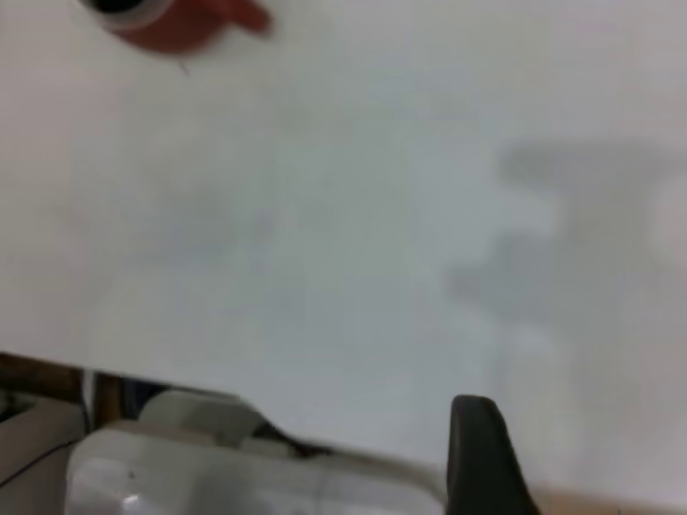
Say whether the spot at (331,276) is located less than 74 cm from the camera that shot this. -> yes
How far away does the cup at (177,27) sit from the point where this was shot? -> 47.6 cm
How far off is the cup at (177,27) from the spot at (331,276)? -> 21.2 cm
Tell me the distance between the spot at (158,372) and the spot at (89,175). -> 16.3 cm
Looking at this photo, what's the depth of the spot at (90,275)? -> 51.6 cm
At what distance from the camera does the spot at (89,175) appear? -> 51.1 cm
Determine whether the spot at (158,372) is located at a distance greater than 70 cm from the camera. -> no
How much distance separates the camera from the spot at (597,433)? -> 45.8 cm
